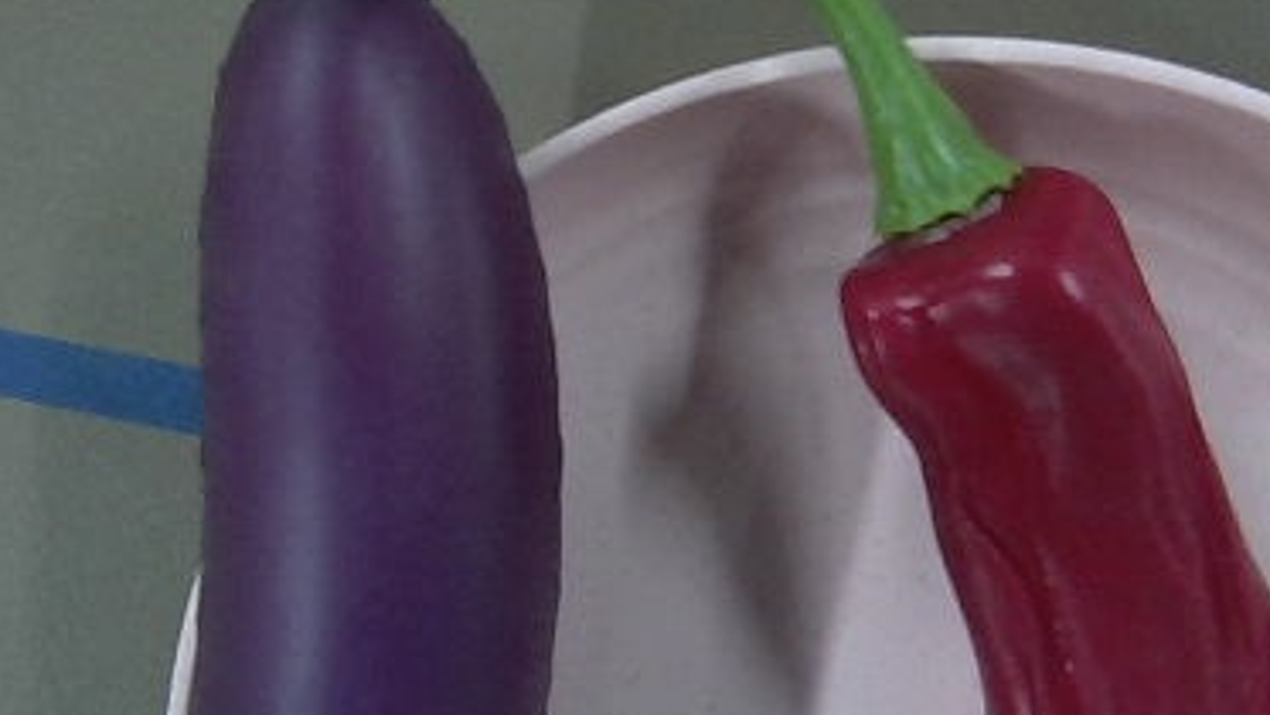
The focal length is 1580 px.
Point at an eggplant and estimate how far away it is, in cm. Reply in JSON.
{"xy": [376, 328], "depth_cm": 15.0}
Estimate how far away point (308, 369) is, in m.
0.15
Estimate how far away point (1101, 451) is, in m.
0.18
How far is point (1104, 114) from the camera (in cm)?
19.4
